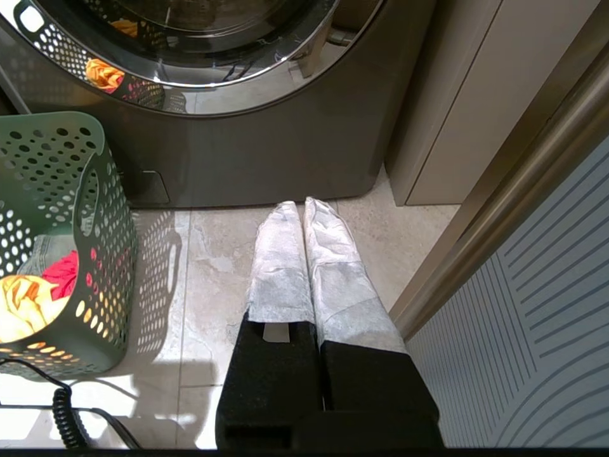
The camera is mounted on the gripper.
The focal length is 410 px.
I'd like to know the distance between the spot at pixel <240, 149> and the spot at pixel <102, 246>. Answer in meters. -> About 0.298 m, straight-line.
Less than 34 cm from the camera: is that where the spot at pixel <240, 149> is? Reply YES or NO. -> NO
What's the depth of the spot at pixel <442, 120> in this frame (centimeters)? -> About 72.5 cm.
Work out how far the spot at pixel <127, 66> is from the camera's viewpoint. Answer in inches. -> 22.4 in, roughly.
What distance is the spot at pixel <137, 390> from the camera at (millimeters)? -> About 715 mm.
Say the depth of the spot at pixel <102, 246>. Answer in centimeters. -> The spot at pixel <102, 246> sits about 60.6 cm away.
